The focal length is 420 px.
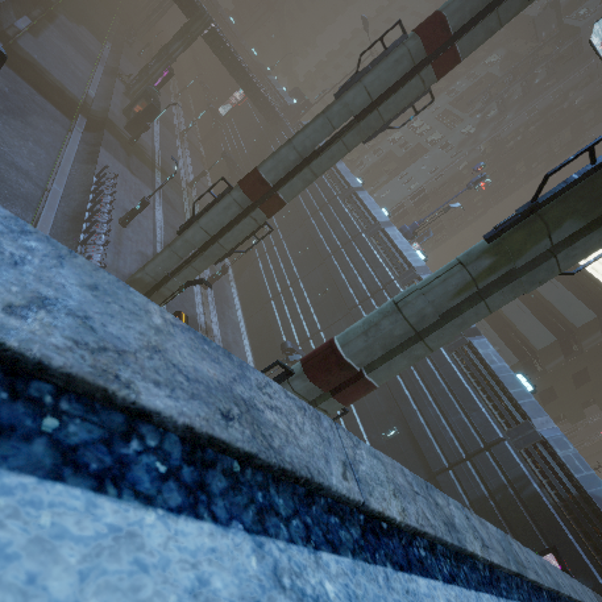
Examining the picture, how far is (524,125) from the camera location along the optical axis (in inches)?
2022

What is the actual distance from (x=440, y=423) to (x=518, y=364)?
14.9m

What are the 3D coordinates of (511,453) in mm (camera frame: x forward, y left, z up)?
(18634, -9228, -6743)

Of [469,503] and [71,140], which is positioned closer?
[469,503]

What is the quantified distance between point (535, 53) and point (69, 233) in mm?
53647

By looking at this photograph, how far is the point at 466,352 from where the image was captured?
2311 cm

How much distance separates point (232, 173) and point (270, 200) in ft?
104

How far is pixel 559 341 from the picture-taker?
32.6 meters

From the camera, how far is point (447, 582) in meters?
1.46

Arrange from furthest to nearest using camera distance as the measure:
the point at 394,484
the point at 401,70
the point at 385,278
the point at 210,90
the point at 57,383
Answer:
the point at 210,90 > the point at 385,278 > the point at 401,70 > the point at 394,484 > the point at 57,383

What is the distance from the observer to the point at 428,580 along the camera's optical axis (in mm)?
1333

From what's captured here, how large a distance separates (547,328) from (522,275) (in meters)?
27.3

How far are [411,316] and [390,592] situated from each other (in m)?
9.51

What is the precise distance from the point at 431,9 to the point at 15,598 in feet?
305

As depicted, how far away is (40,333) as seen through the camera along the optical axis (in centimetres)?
57

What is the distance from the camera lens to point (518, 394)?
2048 centimetres

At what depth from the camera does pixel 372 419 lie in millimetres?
23587

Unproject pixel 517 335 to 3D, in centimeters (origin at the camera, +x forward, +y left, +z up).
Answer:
(3475, -1744, -284)

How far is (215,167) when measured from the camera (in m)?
56.4

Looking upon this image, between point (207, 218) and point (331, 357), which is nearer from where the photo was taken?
point (331, 357)

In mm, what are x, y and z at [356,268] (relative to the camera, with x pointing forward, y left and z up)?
(30573, -3927, 2315)

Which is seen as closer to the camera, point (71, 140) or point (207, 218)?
point (207, 218)

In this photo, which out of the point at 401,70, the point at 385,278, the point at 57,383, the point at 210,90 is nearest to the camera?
the point at 57,383
